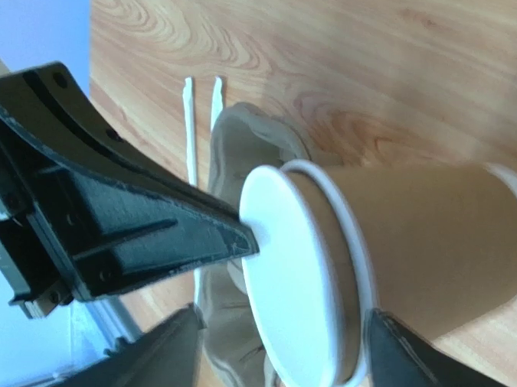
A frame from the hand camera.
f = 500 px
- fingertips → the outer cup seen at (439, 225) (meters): 0.068
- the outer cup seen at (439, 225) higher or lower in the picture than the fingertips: higher
